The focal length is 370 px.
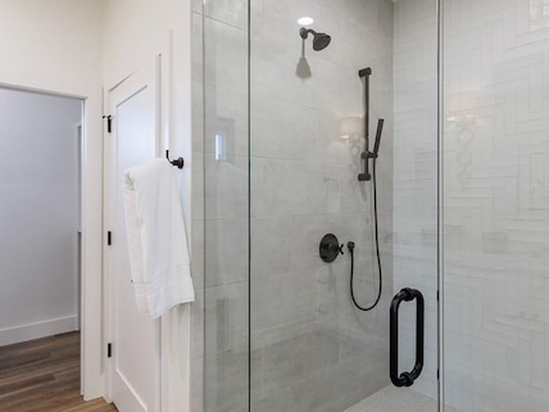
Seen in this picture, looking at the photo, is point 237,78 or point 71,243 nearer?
point 237,78

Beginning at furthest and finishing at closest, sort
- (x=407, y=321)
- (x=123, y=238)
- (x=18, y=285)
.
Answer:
(x=18, y=285)
(x=123, y=238)
(x=407, y=321)

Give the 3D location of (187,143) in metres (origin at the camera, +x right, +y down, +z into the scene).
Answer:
(-0.38, -0.28, 1.61)

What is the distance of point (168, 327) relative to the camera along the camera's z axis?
1765 mm

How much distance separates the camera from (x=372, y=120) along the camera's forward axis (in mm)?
1566

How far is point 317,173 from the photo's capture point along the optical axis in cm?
161

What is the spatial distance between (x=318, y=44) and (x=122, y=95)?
130 cm

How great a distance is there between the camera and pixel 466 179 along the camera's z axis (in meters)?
1.91

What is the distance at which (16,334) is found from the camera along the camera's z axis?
339 centimetres

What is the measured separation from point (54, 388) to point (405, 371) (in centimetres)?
243

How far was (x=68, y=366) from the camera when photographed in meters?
2.94

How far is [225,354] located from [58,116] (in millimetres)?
3226

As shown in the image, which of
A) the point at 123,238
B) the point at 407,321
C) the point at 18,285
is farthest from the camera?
the point at 18,285

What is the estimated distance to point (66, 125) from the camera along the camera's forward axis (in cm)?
372

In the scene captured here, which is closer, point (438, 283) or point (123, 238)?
point (438, 283)

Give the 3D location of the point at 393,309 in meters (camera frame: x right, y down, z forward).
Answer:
(0.46, 0.41, 1.48)

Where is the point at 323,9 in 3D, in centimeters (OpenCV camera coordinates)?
(21, -85, 160)

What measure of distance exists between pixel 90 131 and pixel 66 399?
1.80m

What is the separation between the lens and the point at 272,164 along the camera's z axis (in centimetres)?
160

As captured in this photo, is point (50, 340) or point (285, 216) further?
point (50, 340)

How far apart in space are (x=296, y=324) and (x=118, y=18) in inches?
83.4

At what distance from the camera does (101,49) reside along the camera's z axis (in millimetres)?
2516

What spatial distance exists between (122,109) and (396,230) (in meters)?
1.75
